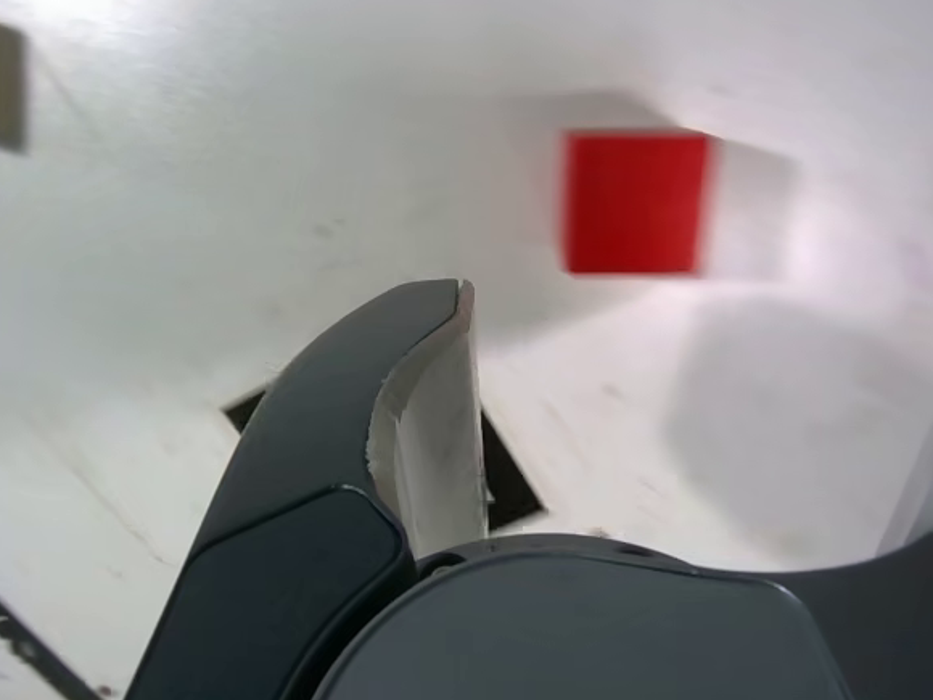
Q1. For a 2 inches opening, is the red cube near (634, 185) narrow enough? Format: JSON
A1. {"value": true}

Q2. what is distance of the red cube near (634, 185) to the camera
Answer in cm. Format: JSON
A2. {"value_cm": 17.7}

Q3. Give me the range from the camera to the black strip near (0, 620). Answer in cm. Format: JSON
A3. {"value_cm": 31.6}

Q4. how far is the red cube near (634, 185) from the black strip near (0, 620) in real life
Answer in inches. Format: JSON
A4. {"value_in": 14.4}

